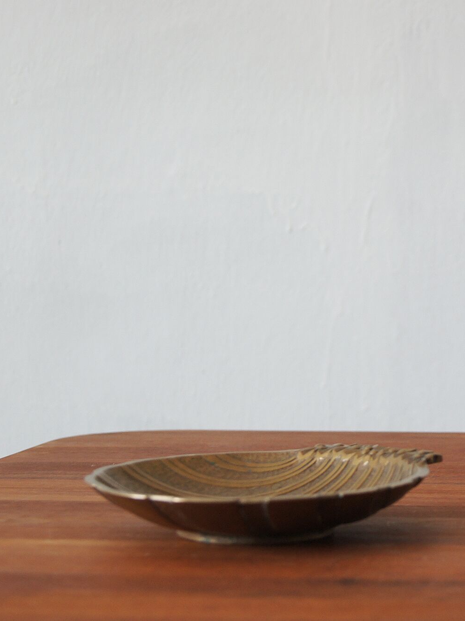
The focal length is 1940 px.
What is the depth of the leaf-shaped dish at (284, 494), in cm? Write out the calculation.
Opposite edges: (86, 481), (441, 456)
True span: about 15.9 cm
Span in pixels = sqrt((441 - 86)^2 + (481 - 456)^2) = 356 px
Distance = focal length * true span / span in pixels = 1940 * 15.9 / 356 = 86.6 cm
